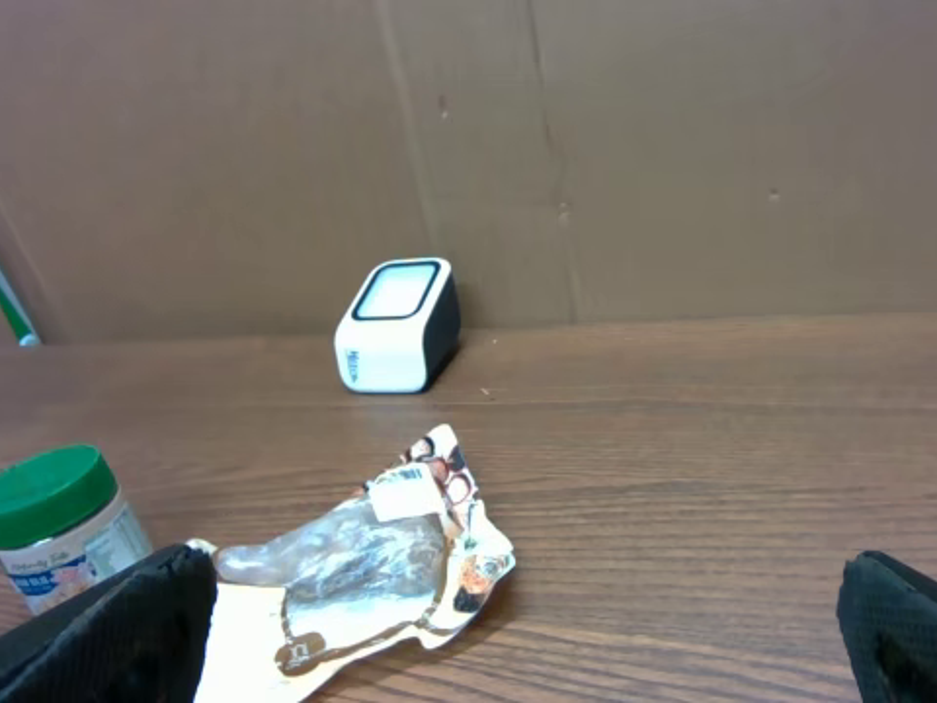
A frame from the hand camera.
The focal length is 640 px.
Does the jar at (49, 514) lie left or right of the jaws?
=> left
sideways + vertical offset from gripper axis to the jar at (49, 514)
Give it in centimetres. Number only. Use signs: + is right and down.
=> [-26.7, 15.1]
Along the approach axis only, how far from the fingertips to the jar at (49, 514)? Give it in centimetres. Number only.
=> 19.8
